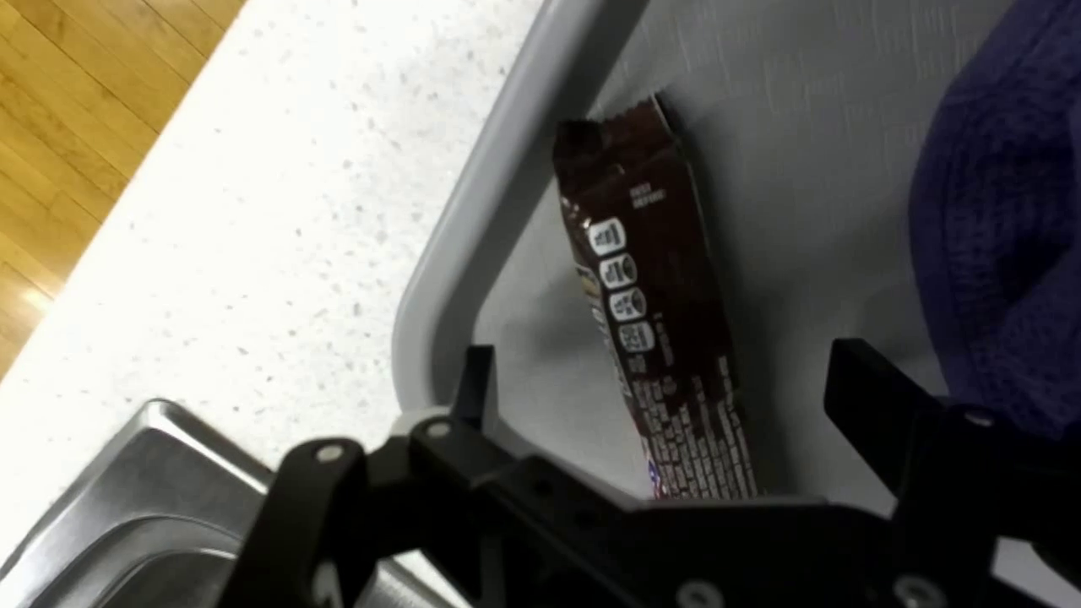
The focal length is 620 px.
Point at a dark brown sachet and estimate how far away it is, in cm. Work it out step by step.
Position in the image: (659, 279)
Edges: (597, 320), (720, 292)
Span in pixels = √((720 - 597)² + (320 - 292)²) = 126 px
Real span ≈ 3.0 cm
Depth = focal length · real span / span in pixels = 620 · 3.0 / 126 = 14.8 cm
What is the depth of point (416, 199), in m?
0.17
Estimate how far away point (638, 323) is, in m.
0.14
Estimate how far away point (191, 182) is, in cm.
18.0
